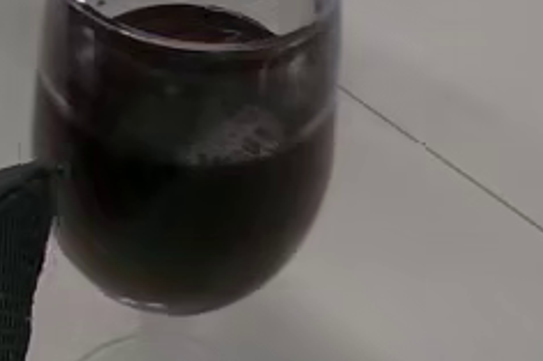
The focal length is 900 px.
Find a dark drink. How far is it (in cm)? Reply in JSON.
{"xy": [189, 152], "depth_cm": 18.9}
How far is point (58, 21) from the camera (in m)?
0.190
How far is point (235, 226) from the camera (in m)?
0.202
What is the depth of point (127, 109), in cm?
18.6
